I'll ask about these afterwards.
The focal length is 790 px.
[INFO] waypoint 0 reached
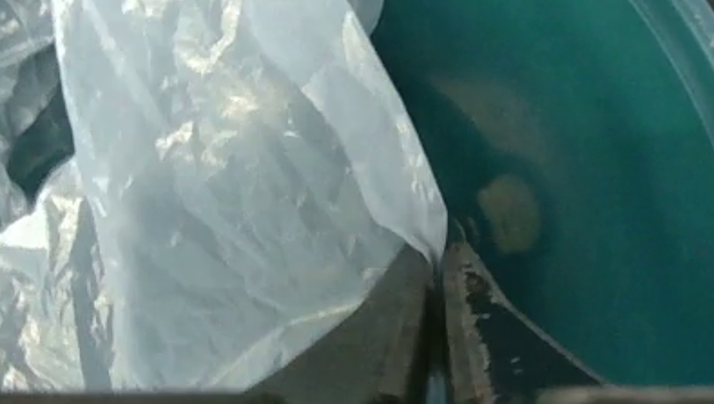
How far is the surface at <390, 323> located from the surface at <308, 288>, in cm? 5.5 centimetres
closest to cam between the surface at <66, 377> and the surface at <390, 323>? the surface at <390, 323>
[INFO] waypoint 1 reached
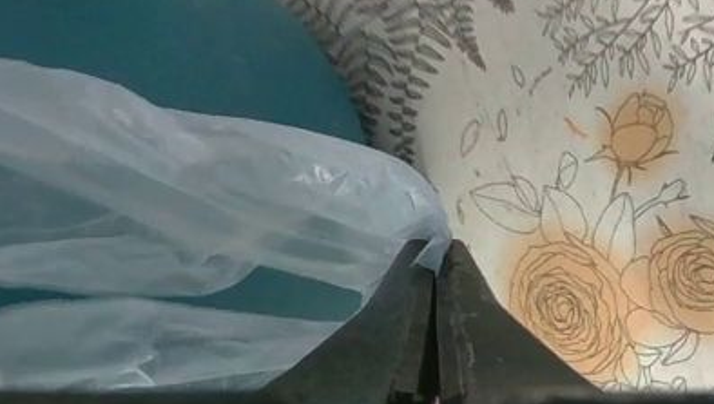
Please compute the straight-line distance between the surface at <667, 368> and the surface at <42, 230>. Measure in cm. 15.5 centimetres
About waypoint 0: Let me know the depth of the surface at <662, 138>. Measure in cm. 15.3 centimetres
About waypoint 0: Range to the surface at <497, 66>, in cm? 18.9 centimetres
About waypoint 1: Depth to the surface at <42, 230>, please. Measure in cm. 18.2 centimetres
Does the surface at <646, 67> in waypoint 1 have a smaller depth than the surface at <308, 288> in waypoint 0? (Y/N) N
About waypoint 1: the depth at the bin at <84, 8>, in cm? 19.8 centimetres
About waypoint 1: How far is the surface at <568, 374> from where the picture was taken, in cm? 8.2 centimetres
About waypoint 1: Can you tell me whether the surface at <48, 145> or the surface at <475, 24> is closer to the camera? the surface at <48, 145>
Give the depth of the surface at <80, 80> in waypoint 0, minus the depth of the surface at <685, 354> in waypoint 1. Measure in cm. -5.4 centimetres
